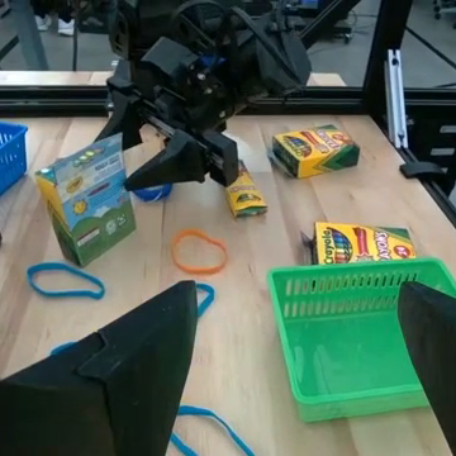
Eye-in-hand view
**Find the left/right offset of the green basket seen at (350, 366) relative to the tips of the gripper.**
58 millimetres right

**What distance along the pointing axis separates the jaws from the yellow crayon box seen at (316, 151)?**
445 millimetres

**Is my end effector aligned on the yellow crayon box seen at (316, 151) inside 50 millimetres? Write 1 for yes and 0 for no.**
0

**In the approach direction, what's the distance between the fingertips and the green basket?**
176 millimetres

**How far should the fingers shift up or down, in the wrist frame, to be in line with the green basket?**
159 millimetres down

